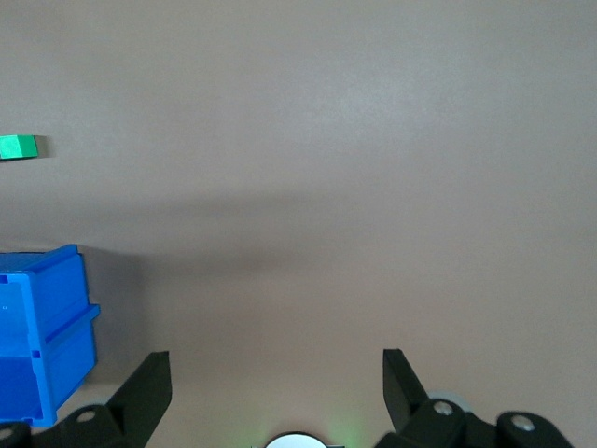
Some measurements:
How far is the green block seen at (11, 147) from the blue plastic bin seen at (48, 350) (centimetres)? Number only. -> 32.3
